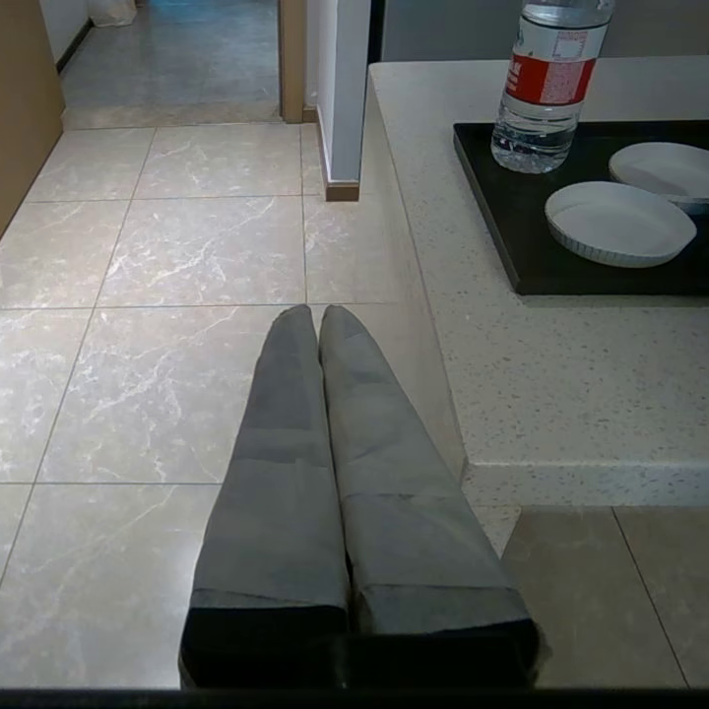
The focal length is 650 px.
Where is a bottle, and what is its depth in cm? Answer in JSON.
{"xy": [534, 139], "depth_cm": 54.3}
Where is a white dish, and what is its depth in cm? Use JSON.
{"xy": [621, 227], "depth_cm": 48.3}
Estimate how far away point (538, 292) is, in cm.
44.6
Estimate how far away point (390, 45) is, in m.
1.783
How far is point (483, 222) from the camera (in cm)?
51.9
